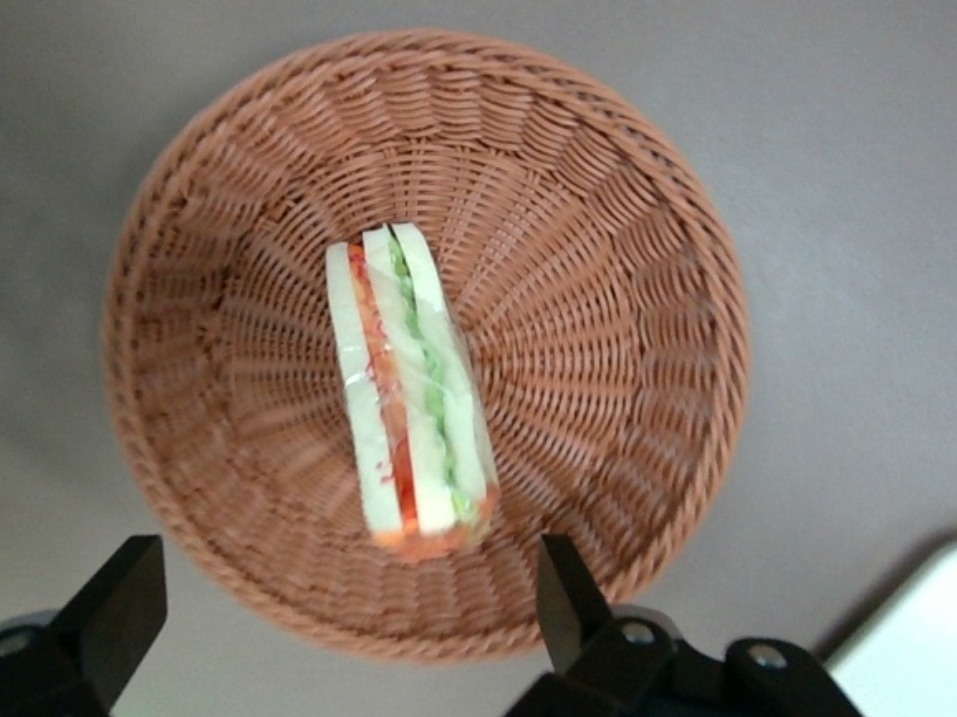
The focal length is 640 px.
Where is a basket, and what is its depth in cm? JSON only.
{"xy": [229, 307], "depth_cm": 33.0}
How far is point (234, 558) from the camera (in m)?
0.319
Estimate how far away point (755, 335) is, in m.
0.325
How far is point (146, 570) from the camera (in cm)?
13.7
